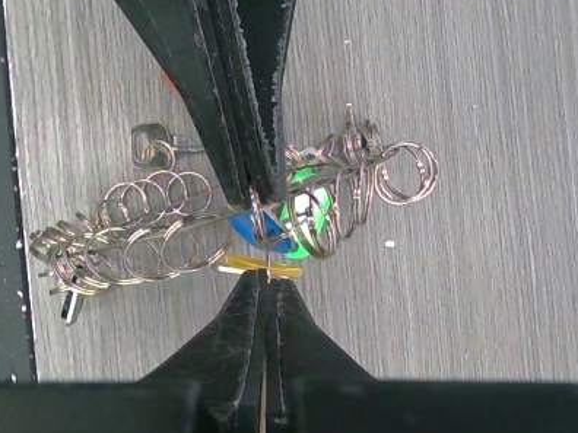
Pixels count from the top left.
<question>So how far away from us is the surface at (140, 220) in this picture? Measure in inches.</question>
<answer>11.1 inches</answer>
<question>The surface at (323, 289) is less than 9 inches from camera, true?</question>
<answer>No</answer>
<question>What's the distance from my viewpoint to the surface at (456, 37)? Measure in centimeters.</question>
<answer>33.2 centimeters</answer>
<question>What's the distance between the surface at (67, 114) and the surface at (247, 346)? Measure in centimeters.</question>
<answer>22.0 centimeters</answer>
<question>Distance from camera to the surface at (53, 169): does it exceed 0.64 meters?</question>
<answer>No</answer>
